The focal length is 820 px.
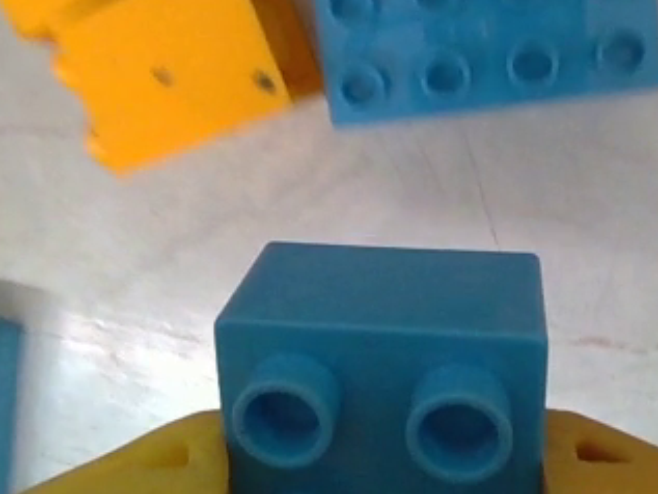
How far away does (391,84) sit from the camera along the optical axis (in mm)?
153

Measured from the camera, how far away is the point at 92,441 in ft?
0.693

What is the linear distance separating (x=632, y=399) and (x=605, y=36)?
3.27 inches

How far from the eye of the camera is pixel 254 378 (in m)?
0.077

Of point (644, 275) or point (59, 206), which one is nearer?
point (644, 275)

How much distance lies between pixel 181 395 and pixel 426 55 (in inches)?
4.07

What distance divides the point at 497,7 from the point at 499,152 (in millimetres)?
36

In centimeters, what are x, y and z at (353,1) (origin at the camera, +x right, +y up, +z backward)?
(0.5, 4.7, -15.1)

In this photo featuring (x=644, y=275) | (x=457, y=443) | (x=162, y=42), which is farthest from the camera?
(x=644, y=275)

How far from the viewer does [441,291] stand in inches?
3.25

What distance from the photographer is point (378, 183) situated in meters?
0.180

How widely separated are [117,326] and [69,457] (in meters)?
0.038

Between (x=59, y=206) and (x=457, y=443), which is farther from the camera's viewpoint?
(x=59, y=206)

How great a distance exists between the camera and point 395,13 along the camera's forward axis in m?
0.150

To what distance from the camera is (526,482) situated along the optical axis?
76 millimetres

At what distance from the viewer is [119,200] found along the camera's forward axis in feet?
0.634

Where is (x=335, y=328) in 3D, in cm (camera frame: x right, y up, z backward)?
(0.1, -0.7, -7.6)

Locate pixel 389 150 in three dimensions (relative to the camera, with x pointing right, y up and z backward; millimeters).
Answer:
(13, 21, -177)

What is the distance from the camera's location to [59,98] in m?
0.190

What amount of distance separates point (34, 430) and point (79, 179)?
67 mm

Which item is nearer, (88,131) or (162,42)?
(162,42)

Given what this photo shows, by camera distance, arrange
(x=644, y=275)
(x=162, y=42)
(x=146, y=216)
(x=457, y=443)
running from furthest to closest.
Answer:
(x=146, y=216) → (x=644, y=275) → (x=162, y=42) → (x=457, y=443)
